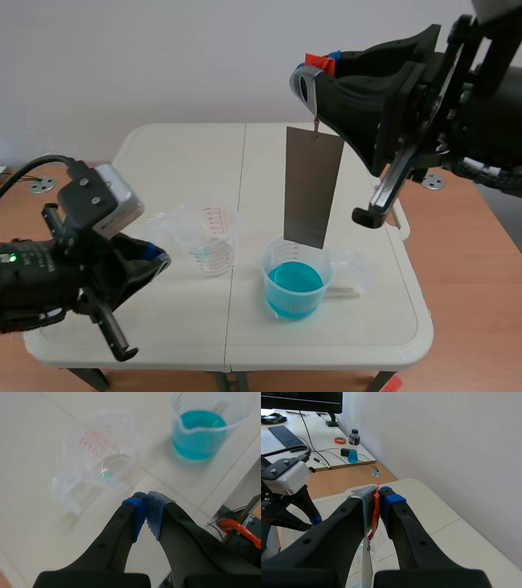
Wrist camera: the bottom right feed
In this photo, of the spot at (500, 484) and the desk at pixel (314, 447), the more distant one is the desk at pixel (314, 447).
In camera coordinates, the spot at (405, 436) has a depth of 37.5 inches.
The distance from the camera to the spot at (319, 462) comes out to 40.7 inches.
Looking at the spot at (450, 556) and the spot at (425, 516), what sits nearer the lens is the spot at (450, 556).
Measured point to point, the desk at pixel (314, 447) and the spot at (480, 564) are 48.2 inches apart.
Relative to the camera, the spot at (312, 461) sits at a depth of 40.4 inches.
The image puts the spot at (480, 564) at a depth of 18.2 inches.
